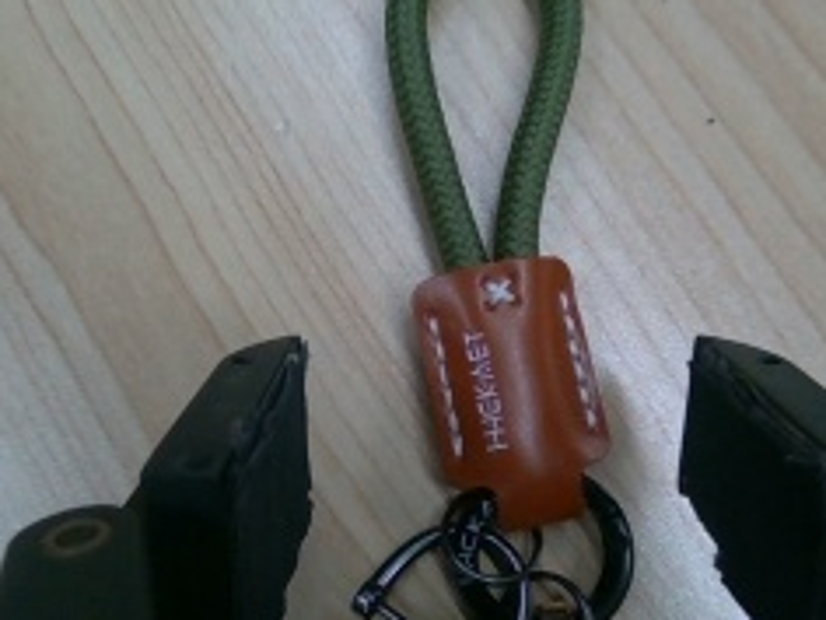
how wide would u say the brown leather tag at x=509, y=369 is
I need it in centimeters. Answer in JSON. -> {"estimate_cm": 2.5}
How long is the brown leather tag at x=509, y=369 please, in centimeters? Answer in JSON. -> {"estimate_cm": 3.9}
